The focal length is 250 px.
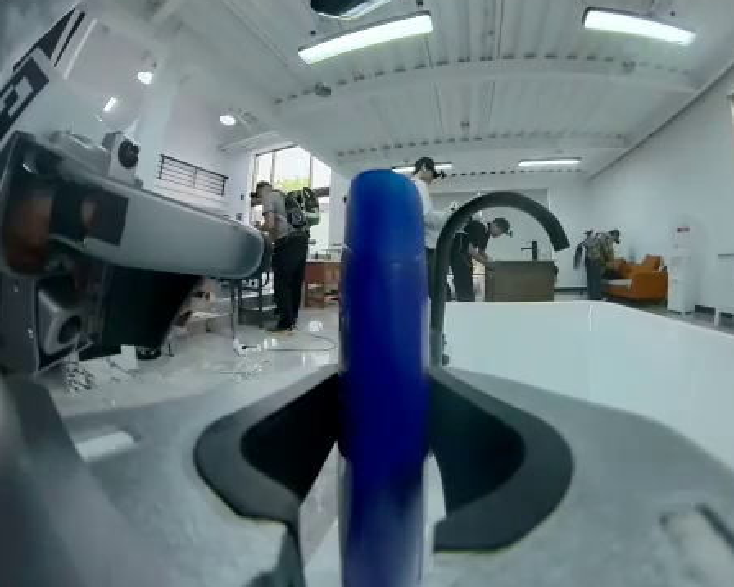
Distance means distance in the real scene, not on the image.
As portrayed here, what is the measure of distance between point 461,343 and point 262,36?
3035 millimetres

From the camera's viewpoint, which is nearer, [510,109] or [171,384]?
[171,384]

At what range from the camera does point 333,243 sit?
5271mm

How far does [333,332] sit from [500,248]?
4333 millimetres

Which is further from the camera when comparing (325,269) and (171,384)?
(325,269)

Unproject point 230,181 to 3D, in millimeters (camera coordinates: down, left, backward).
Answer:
(-2677, 3488, -5358)

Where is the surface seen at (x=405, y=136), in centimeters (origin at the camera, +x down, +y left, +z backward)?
(-262.0, -63.3, -358.2)

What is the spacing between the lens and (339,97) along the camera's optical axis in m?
2.352

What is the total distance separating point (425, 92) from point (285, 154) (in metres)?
3.833

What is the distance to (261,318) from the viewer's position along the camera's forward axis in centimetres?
276.7

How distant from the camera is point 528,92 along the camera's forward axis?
206.9 centimetres

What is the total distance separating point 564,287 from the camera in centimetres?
454.3

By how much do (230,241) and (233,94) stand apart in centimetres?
327.5

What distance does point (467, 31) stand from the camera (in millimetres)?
1377

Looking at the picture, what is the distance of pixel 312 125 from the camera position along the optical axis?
10.635ft

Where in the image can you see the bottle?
(384, 323)

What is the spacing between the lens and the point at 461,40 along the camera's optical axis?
149.2cm

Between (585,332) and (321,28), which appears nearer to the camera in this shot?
(585,332)
